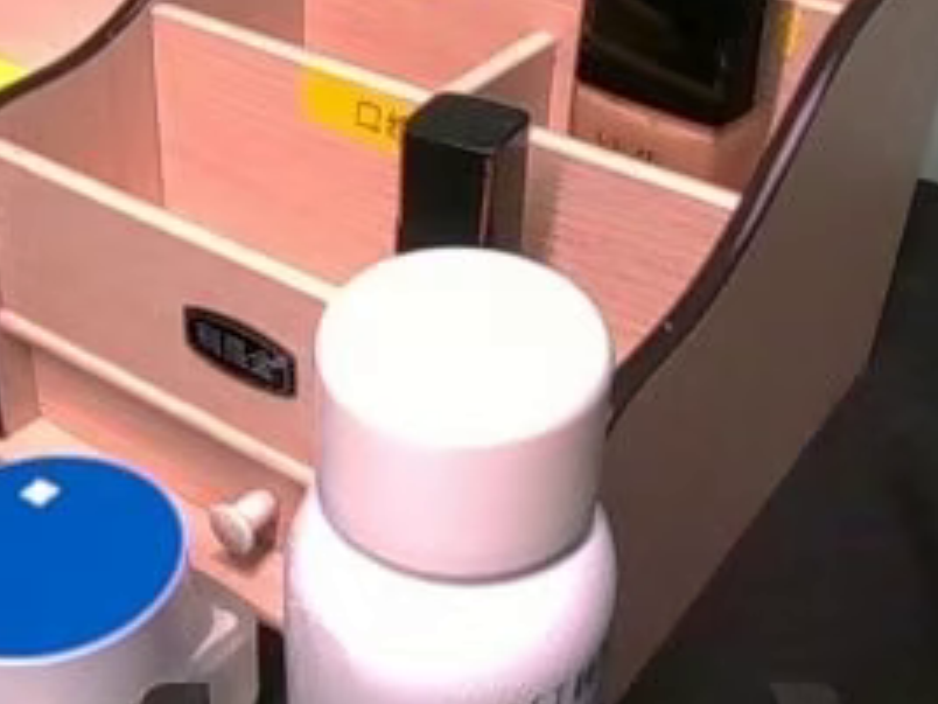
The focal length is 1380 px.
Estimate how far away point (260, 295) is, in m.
0.27
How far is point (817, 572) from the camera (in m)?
0.33
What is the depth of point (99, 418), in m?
0.34
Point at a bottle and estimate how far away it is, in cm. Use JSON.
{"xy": [453, 544], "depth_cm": 15.9}
